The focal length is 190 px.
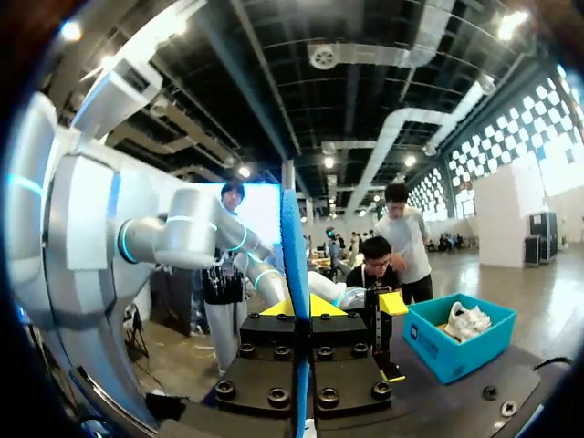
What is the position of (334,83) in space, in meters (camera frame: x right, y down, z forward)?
(0.745, -3.560, 3.864)

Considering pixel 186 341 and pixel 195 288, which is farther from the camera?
pixel 195 288

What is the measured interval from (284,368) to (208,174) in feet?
22.662

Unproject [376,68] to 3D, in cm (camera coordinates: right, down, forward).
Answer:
(168.4, -366.5, 318.4)

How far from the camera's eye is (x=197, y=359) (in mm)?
1410

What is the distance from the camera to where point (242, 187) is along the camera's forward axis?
140.4 cm

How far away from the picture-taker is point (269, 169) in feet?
22.175

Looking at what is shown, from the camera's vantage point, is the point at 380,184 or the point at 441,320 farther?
the point at 380,184

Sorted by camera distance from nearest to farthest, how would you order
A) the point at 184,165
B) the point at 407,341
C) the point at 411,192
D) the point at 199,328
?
the point at 407,341 < the point at 199,328 < the point at 184,165 < the point at 411,192

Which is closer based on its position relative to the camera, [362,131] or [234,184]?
[234,184]

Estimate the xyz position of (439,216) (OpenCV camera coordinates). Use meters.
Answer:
(5.372, -0.305, 6.323)

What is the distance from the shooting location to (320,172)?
763.7 cm

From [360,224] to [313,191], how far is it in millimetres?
2371

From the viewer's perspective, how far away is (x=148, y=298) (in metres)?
2.113

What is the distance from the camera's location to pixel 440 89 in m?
3.242

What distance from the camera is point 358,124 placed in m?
5.321

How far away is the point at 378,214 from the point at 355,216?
978 millimetres

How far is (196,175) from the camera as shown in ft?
19.205

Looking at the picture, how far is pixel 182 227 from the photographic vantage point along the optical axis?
33.5cm

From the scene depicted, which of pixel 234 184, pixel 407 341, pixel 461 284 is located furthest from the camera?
pixel 461 284

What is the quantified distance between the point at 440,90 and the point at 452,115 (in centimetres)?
104.4

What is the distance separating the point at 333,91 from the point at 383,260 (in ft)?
15.718

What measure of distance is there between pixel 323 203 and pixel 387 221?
6350mm
